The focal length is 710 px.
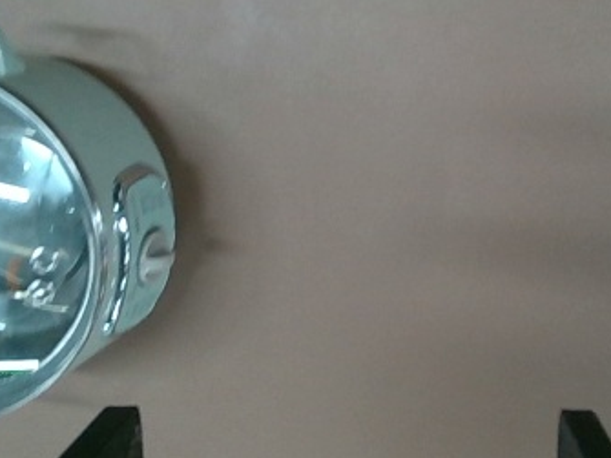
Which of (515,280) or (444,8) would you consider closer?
(444,8)

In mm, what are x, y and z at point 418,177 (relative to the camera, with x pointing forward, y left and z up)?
(556, -90, 41)

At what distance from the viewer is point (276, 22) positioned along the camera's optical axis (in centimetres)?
54.9

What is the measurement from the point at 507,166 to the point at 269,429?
0.997 feet

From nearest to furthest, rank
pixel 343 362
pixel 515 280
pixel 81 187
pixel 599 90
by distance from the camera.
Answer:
pixel 81 187
pixel 599 90
pixel 515 280
pixel 343 362

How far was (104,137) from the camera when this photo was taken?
502 millimetres

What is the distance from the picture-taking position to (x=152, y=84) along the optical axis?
580mm

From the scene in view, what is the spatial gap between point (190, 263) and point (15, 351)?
143 mm

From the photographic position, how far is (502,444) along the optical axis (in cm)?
59.3

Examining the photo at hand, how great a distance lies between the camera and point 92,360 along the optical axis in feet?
2.123

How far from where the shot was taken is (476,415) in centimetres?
59.1

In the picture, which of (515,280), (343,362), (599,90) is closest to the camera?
(599,90)

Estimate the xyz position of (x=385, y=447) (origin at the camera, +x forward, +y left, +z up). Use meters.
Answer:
(0.613, -0.070, -0.187)

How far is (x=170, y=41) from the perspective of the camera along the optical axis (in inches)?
22.38

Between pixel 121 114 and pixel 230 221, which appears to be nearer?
pixel 121 114

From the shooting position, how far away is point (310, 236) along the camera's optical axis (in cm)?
58.3

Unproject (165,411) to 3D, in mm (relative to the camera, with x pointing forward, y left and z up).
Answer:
(645, 120, -158)

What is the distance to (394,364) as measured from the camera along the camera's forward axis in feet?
1.951

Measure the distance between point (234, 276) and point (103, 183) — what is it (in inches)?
6.31

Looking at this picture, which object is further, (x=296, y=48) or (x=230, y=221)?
(x=230, y=221)

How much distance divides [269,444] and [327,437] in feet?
0.171

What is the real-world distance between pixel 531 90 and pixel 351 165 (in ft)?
0.502

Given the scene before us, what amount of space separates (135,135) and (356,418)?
29.5 centimetres
